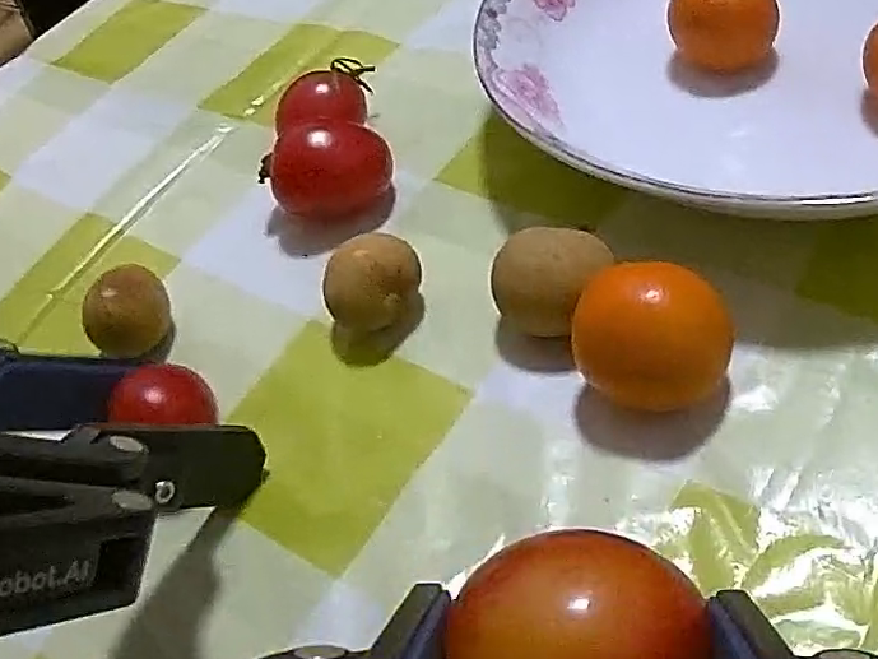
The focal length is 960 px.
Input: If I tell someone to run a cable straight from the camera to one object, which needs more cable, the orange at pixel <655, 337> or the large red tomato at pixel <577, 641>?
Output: the orange
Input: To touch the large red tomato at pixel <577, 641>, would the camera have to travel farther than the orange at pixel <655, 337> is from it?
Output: no
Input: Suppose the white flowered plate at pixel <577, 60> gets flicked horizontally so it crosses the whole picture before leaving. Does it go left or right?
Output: left
